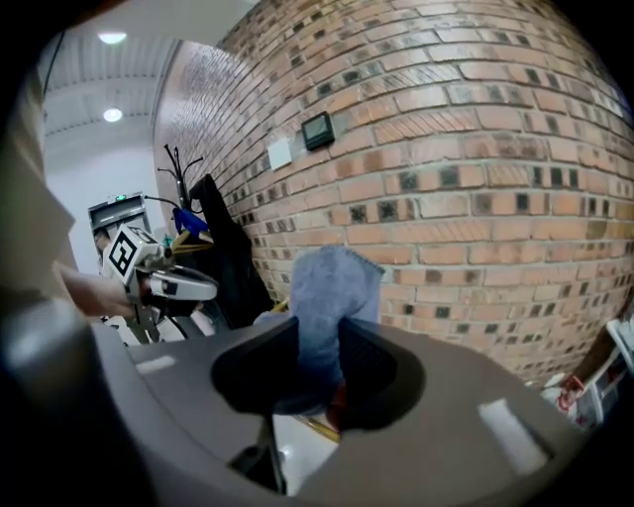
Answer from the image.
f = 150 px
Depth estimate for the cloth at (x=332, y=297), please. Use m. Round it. Estimated at 0.09 m.
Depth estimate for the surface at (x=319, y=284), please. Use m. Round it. Estimated at 0.10 m.
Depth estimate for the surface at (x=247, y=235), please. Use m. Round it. Estimated at 0.71 m.
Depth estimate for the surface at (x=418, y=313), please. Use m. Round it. Estimated at 0.38 m.
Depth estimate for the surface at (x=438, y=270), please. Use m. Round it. Estimated at 0.32 m.
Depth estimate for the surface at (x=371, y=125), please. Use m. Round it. Estimated at 0.28 m.
